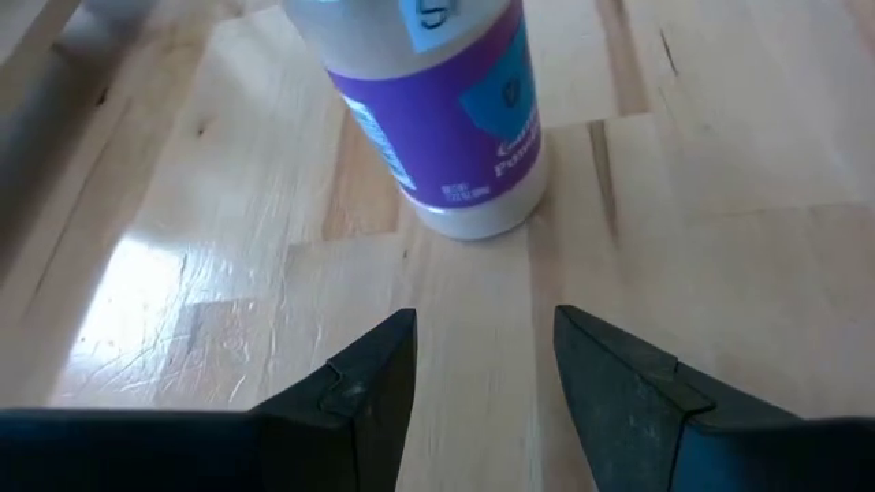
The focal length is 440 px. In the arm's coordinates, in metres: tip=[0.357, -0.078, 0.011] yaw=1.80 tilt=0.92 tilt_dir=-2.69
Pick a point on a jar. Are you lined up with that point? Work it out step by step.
Jar: pixel (438, 111)
Where the gripper would land if it went straight down: (495, 350)
Gap right in the picture: about 0.000 m
Gap up in the picture: about 0.036 m
Picture right, in the arm's axes = (cos(yaw), sin(yaw)) = (cos(1.80), sin(1.80)) = (-0.227, 0.974)
Picture up, in the arm's axes = (-sin(yaw), cos(yaw)) = (-0.974, -0.227)
Move = gap right * picture right + gap up * picture up = 0.000 * (-0.227, 0.974) + 0.036 * (-0.974, -0.227) = (-0.035, -0.008) m
New position = tip + move = (0.357, -0.078) + (-0.035, -0.008) = (0.322, -0.086) m
Distance to move = sqrt((-0.035)^2 + (-0.008)^2) = 0.036 m
Lined up (within 0.02 m)? 0.036 >= 0.02, so no
